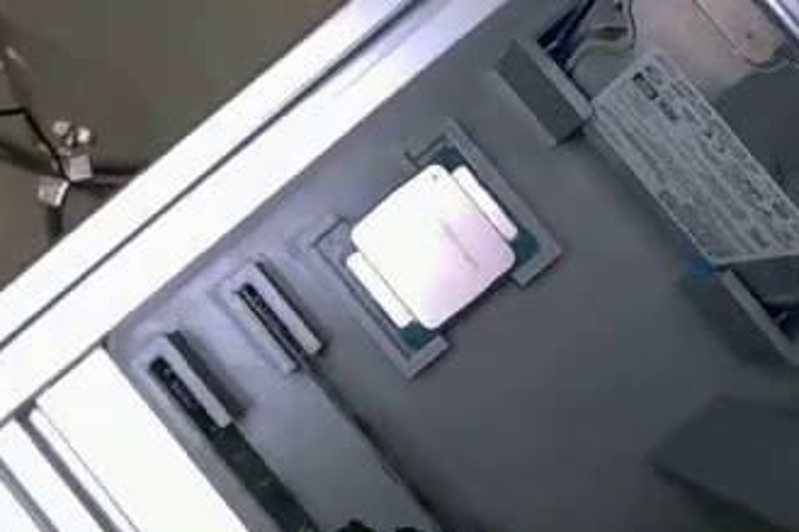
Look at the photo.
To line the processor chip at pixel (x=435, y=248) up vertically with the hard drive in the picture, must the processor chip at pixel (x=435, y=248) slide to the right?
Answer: Yes.
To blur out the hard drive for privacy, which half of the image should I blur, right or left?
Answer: Right.
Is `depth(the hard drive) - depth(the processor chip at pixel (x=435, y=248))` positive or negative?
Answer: Negative.
